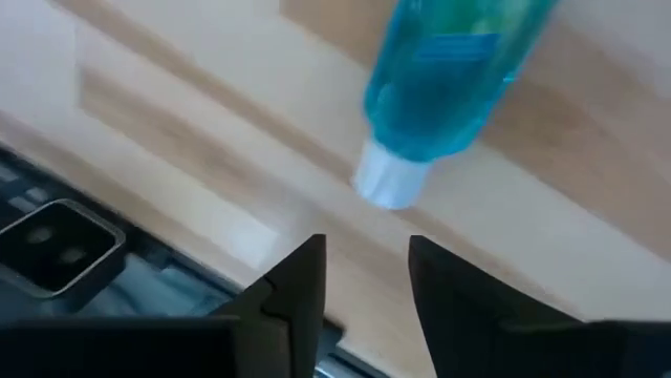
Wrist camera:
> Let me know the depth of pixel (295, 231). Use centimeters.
Roughly 16.0 cm
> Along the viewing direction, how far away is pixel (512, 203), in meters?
Roughly 0.122 m
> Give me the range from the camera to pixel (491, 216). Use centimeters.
Roughly 12.7 cm
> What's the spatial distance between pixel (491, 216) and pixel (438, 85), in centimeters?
Roughly 6.2 cm
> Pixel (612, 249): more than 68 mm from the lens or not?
Yes
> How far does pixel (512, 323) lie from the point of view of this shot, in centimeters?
Roughly 5.6 cm
